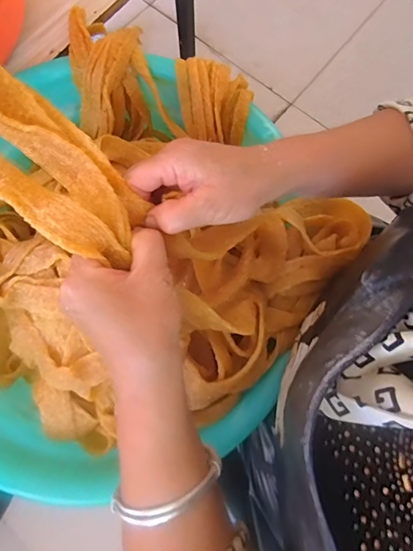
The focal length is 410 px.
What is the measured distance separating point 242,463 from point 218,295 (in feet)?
0.730

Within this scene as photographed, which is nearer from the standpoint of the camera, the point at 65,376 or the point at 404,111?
the point at 404,111

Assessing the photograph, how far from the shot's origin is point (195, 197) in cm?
28.6

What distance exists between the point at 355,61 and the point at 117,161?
3.567 feet

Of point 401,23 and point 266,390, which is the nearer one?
point 266,390

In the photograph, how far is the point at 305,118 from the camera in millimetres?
1193

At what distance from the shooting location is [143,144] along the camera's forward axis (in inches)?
18.04

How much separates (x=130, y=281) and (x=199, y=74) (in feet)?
0.884

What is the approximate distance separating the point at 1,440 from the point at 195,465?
0.226 m

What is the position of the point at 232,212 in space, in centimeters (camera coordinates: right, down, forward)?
(1.9, -4.8, 29.5)

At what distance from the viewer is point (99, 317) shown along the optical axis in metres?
0.280

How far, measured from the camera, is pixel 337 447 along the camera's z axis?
0.825ft

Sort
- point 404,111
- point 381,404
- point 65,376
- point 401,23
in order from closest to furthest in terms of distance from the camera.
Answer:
point 381,404, point 404,111, point 65,376, point 401,23

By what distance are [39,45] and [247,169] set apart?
0.338 metres

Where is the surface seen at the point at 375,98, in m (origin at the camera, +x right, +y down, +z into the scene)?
(0.518, -0.537, 1.148)

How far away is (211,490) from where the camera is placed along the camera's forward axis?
0.314 m

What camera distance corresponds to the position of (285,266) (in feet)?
1.357

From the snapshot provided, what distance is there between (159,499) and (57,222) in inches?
6.91

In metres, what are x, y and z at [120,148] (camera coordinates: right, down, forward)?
(-0.097, -0.146, 0.448)

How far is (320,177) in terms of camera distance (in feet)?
1.018

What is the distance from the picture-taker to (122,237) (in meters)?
0.287

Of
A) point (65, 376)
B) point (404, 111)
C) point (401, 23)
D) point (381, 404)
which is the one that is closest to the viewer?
point (381, 404)

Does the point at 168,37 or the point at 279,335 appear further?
the point at 168,37
